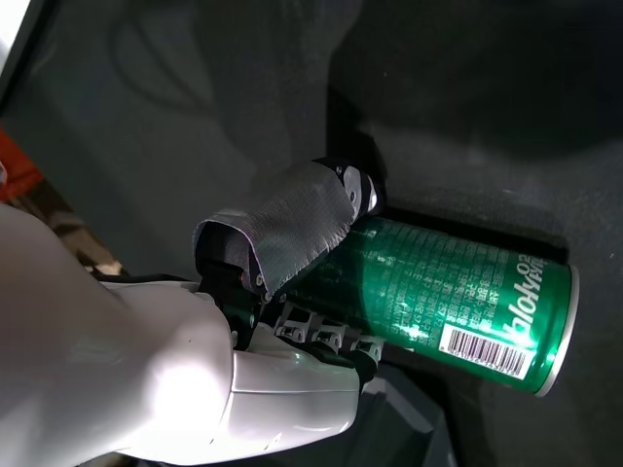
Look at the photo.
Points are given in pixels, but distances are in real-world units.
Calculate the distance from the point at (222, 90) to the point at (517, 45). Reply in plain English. It's about 4.7 inches.
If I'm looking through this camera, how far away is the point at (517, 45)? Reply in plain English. Roughly 4.4 inches.
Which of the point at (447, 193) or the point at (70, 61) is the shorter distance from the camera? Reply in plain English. The nearer one is the point at (447, 193).
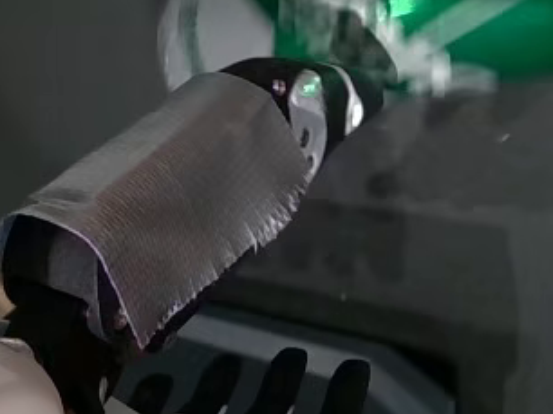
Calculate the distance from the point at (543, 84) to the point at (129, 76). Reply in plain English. It's about 6.3 inches.
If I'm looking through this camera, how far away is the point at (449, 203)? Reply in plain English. Roughly 10.2 inches.
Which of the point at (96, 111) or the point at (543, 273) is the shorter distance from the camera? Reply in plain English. The nearer one is the point at (543, 273).
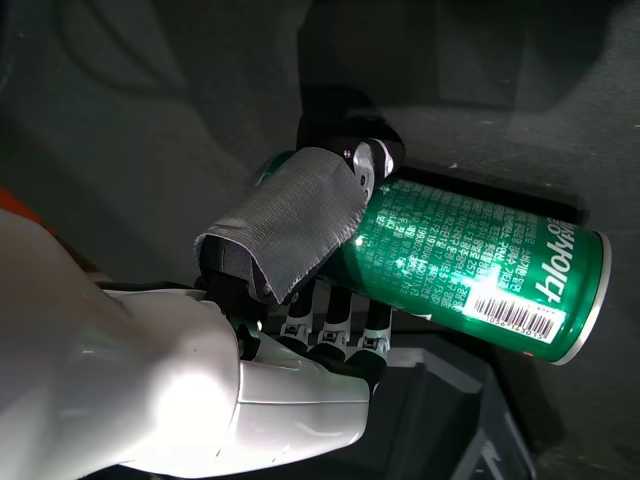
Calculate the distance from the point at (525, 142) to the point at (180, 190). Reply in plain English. It's about 7.1 inches.
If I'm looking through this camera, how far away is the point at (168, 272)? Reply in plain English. Roughly 11.8 inches.
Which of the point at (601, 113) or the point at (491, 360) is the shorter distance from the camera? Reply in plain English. The nearer one is the point at (601, 113).
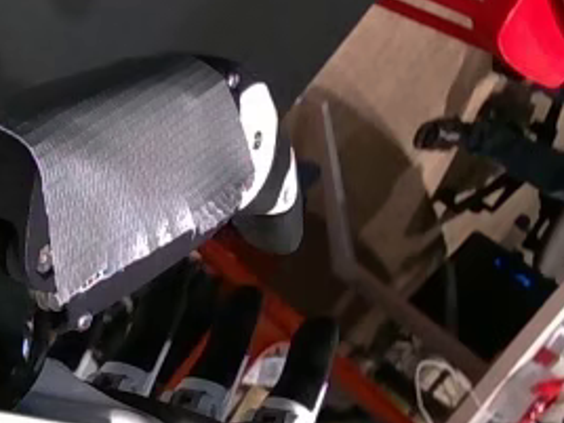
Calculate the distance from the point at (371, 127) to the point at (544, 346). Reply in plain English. It's about 32.0 inches.
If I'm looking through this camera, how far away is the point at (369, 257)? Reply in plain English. Roughly 100.9 inches.
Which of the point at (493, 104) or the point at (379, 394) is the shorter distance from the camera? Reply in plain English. The nearer one is the point at (379, 394).
